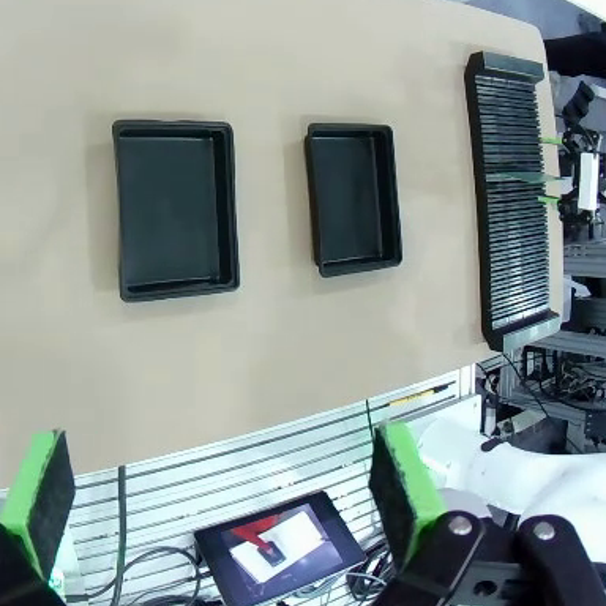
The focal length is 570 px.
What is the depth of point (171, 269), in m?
0.635
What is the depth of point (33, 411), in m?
0.579
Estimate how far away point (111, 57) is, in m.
0.591
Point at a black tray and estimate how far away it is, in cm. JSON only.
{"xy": [174, 163], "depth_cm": 62.9}
